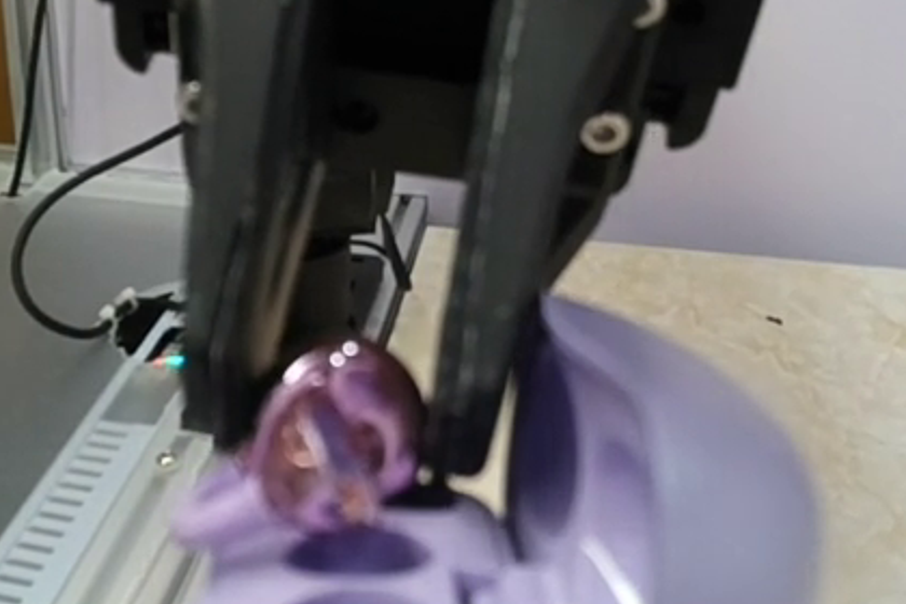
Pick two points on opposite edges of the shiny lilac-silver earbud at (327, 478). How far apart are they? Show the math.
Physical size ≈ 1.3 cm
Edge pixels: (258, 427), (376, 515)
Apparent size = sqrt((376 - 258)^2 + (515 - 427)^2) = 147 px
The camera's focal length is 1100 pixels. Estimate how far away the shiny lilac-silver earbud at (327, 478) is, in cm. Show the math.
Depth = focal length * physical size / apparent size = 1100 * 1.3 / 147 = 9.7 cm
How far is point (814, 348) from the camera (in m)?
0.604
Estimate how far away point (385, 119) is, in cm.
16.7
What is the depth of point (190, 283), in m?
0.101
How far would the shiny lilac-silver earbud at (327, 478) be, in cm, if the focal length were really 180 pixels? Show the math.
Depth = focal length * physical size / apparent size = 180 * 1.3 / 147 = 1.6 cm
